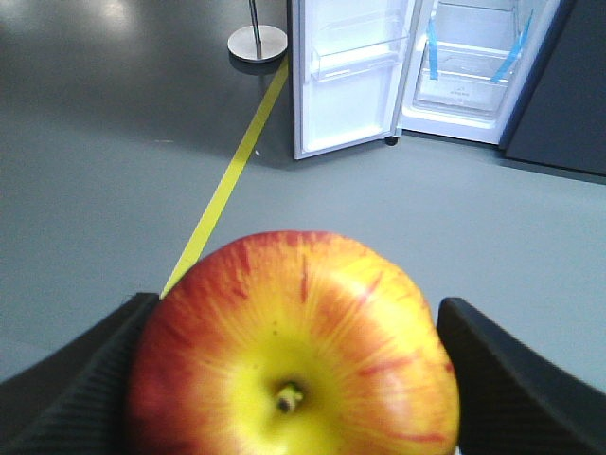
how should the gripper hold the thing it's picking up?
grip it gently but firmly around the sides so the fruit doesn't bruise or slip.
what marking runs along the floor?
a yellow stripe
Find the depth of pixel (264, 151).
171cm.
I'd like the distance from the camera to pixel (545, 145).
155cm.
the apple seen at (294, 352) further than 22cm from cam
No.
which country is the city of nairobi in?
nairobi is in kenya.
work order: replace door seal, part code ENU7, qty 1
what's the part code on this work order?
ENU7
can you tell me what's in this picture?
a red and yellow fruit is held up close between dark gripper fingers, with a grey floor and an open white fridge behind it.
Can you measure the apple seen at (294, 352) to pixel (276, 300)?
1cm.
